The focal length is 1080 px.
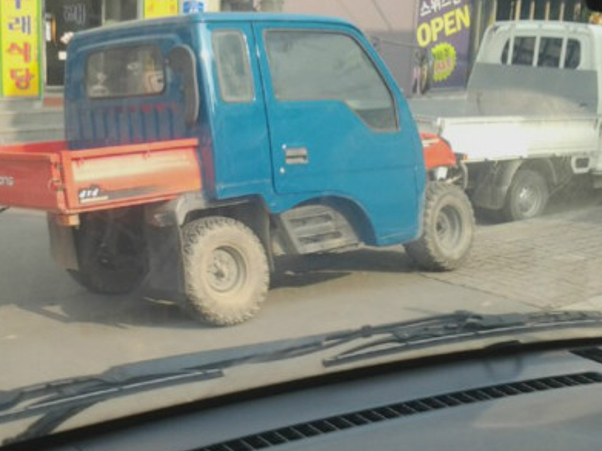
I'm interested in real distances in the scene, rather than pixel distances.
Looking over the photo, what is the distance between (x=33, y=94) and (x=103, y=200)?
418 inches

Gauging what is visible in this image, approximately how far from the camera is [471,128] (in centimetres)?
784

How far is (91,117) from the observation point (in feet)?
22.7

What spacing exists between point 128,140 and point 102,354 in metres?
2.11

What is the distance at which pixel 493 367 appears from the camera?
11.4 feet

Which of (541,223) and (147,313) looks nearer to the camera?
(147,313)

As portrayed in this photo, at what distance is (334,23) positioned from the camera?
21.6ft

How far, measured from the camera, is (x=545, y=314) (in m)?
3.91

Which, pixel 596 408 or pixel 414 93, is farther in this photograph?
pixel 414 93

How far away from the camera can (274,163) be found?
621 cm

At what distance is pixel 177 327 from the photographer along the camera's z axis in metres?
5.63

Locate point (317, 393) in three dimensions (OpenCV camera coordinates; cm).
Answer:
(5, 49, 313)

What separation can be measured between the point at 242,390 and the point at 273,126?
3.34 meters

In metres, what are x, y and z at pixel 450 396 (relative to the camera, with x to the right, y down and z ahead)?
(0.43, 0.50, 3.17)

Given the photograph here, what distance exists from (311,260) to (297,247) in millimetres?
505

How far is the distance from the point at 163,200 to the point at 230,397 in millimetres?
3166

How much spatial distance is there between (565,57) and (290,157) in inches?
167

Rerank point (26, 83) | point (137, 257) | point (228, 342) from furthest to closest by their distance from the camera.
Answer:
point (26, 83) → point (137, 257) → point (228, 342)

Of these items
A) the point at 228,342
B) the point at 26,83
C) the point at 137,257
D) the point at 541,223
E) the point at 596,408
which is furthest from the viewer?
the point at 26,83

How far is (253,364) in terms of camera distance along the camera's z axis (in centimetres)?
315

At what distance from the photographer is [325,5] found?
9061mm

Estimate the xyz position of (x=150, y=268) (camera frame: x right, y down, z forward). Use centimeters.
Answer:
(-87, 25, 617)

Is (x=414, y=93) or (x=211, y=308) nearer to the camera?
(x=211, y=308)
